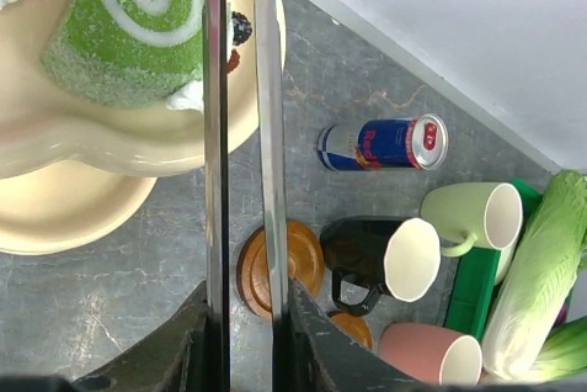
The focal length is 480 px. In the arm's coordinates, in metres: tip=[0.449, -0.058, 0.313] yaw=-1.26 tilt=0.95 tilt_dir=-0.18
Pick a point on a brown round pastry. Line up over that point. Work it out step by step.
Brown round pastry: at (305, 257)
Where the gripper would land: (56, 234)
Gap right in the image ~ 0.256 m
Gap up in the image ~ -0.036 m
Image right, in the arm's axes = (cos(yaw), sin(yaw)) = (cos(-1.26), sin(-1.26)) = (0.306, -0.952)
Image up, in the arm's axes = (-sin(yaw), cos(yaw)) = (0.952, 0.306)
Move = gap right * image right + gap up * image up = 0.256 * (0.306, -0.952) + (-0.036) * (0.952, 0.306) = (0.044, -0.255) m
Goal = tip + move = (0.449, -0.058) + (0.044, -0.255) = (0.493, -0.313) m
Length of the move = sqrt(0.044**2 + (-0.255)**2) = 0.259 m
Lined up already (within 0.02 m)? 0.259 >= 0.02, so no
